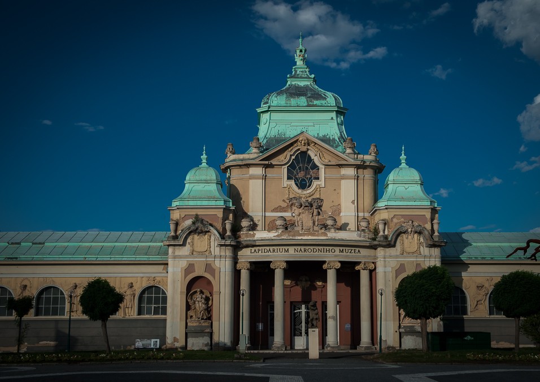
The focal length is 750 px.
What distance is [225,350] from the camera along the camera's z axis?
50250mm

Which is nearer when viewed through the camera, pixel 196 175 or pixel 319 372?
pixel 319 372

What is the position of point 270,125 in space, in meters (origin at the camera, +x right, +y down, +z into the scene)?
(0.06, -4.99, 57.41)

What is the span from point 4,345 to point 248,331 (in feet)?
57.2

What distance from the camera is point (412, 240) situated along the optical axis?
5209 cm

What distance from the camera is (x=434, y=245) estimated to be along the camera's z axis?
51.8 m

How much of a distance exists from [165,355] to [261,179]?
1765cm

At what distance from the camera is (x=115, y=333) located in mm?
53312

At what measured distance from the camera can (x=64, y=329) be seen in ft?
175

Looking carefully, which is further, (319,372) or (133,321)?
(133,321)

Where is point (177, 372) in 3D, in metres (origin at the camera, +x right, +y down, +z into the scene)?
(-3.92, 7.70, 32.03)

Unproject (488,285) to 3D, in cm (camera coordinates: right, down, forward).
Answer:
(1571, 677, 5416)

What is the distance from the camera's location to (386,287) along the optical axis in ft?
169

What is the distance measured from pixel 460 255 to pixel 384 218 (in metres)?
7.13

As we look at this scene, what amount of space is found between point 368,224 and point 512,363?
1736 cm

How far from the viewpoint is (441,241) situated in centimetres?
5159

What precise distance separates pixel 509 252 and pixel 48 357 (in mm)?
34408

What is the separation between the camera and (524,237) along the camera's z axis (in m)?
59.5

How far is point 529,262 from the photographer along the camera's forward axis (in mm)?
54562

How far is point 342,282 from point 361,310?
12.1 feet
